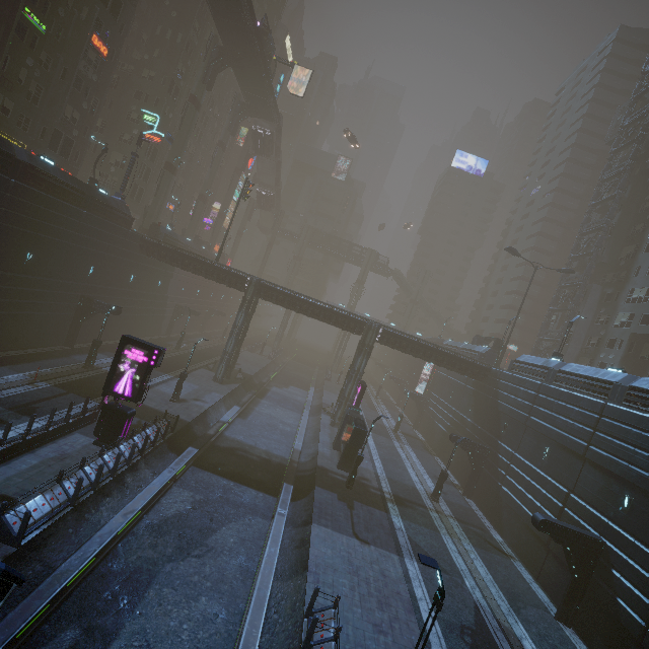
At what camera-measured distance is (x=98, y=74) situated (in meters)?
33.8

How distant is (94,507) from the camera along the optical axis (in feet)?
46.4

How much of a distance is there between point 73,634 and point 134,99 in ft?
181

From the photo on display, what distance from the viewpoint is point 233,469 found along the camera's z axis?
22047mm

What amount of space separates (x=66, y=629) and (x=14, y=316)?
73.4 feet

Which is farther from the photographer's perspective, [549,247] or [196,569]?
[549,247]

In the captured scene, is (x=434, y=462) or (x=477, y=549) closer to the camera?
(x=477, y=549)

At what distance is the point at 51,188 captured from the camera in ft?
77.3

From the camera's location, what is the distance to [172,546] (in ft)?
47.2

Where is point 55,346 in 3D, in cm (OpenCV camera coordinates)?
(-2362, 191, 2847)

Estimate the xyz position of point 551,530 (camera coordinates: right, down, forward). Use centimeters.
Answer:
(1185, 1079, 1697)

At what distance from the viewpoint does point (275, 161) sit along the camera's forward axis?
201 ft

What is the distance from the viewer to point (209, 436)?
23641 mm

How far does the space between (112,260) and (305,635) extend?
32.8 m

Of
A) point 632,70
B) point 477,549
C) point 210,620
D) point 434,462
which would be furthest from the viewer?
point 632,70

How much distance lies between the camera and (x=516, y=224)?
239 ft

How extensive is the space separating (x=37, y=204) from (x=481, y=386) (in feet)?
135

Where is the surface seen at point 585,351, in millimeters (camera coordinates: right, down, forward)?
(32791, 3375, 40750)

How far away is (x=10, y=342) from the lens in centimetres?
2438

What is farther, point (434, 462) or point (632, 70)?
point (632, 70)

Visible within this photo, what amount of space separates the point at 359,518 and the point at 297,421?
661 inches

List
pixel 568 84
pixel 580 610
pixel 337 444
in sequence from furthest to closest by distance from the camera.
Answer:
pixel 568 84 > pixel 337 444 > pixel 580 610

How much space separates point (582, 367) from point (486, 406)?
10.6 meters
